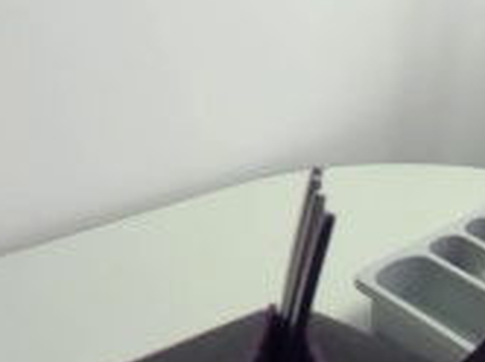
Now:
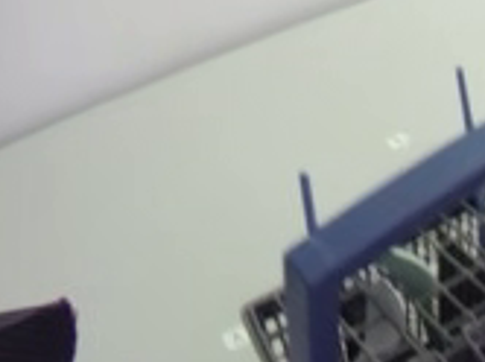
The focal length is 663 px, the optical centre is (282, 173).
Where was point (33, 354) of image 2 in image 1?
on the gripper
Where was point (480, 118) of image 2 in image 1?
out of view
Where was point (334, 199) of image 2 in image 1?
out of view
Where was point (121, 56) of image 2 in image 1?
out of view
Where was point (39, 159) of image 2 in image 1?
out of view
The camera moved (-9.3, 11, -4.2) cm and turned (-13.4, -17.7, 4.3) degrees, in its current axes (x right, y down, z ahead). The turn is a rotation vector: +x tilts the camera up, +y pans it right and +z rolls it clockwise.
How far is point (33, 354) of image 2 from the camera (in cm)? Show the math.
Same point in image 1: it moves with the camera, so can't triangulate
Estimated depth ≈ 8.7 cm
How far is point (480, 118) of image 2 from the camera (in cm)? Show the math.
Same point in image 1: out of view, so can't triangulate
Estimated depth ≈ 57.4 cm
